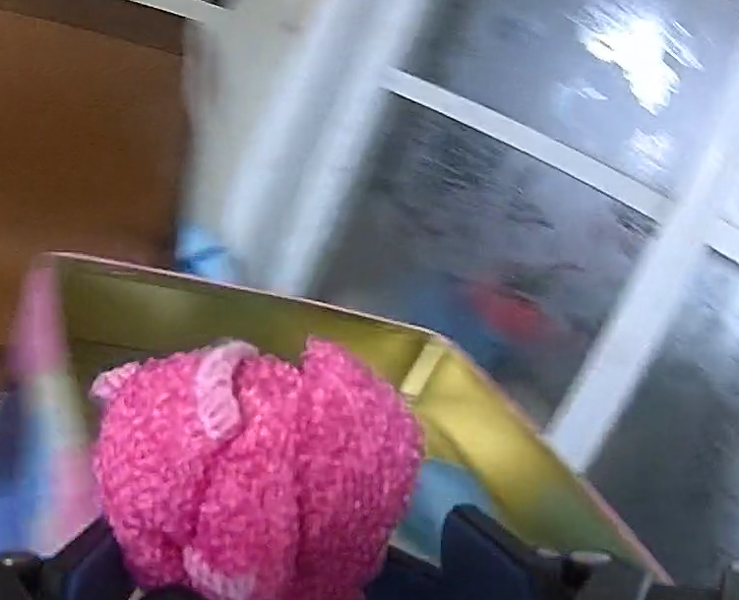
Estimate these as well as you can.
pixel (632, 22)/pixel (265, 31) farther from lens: Pixel (265, 31).
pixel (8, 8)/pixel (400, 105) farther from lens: Pixel (400, 105).
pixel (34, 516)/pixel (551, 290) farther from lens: Pixel (551, 290).
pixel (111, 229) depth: 588 mm.
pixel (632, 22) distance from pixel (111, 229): 476 mm.
